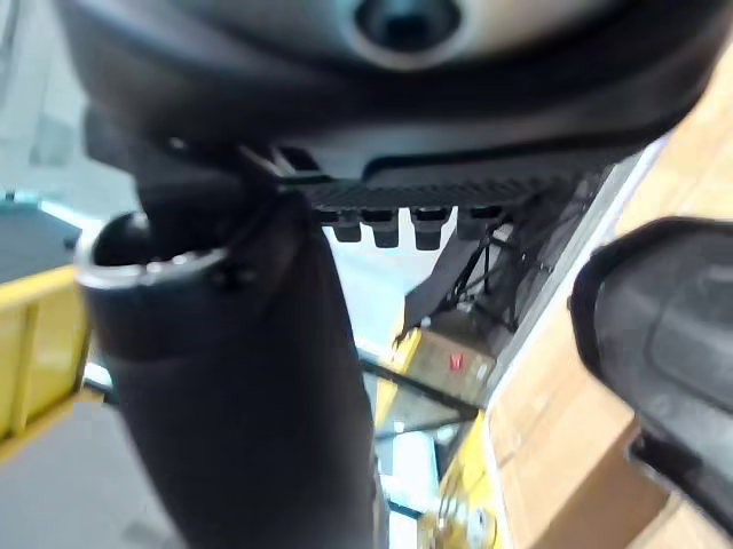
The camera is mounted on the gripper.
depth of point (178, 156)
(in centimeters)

5.1

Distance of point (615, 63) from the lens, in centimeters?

4.3

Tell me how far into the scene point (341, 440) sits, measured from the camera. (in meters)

0.072

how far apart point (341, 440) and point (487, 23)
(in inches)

2.9

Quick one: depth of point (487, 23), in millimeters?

40

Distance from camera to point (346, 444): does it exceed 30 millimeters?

Yes.

